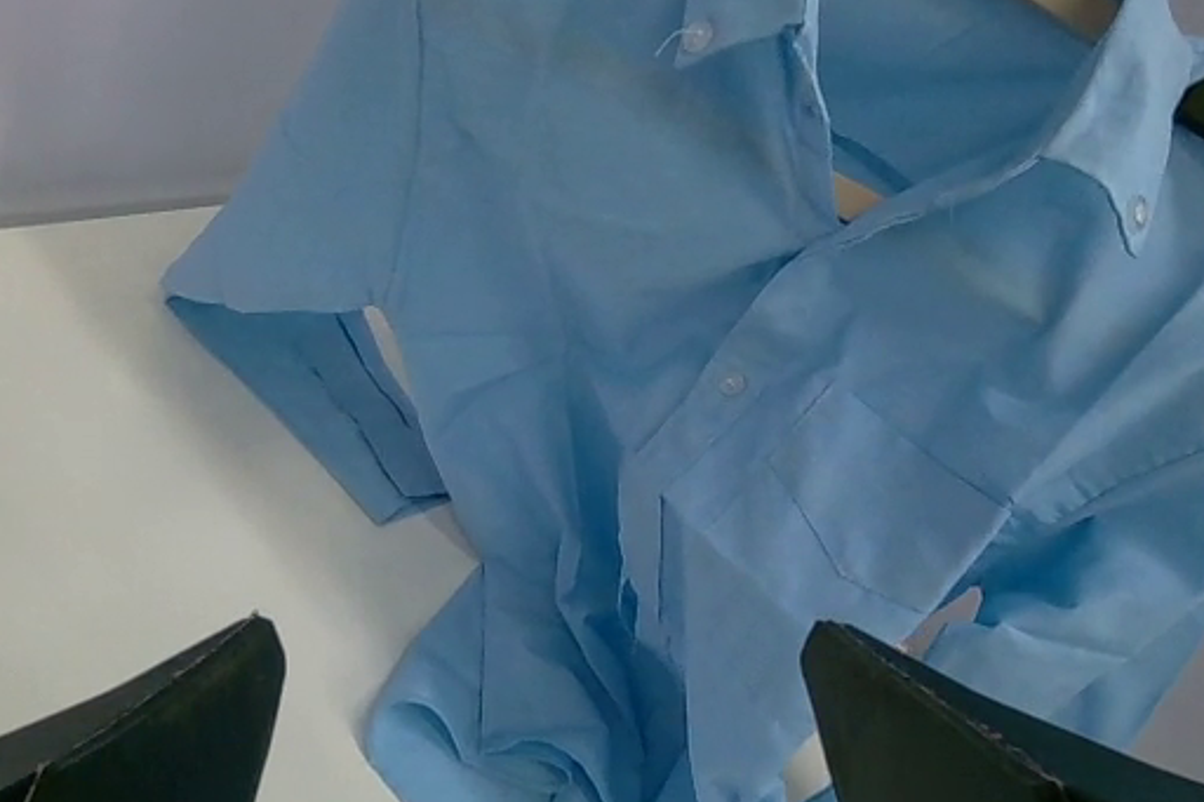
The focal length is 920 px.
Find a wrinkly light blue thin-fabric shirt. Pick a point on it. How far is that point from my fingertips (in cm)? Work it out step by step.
Where the fingertips would meet: at (544, 645), depth ≈ 14.9 cm
Wrinkly light blue thin-fabric shirt: at (718, 417), depth ≈ 42.0 cm
Ahead = object depth - fingertip depth = 42.0 - 14.9 = 27.1 cm
Right of the fingertips ≈ 7.6 cm
Down from the fingertips ≈ -6.9 cm
Straight-line distance = √(ahead² + right² + down²) = √(27.1² + 7.6² + (-6.9)²) = 29.0 cm
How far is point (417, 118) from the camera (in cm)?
43.7
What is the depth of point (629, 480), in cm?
45.2
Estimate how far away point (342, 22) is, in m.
0.427
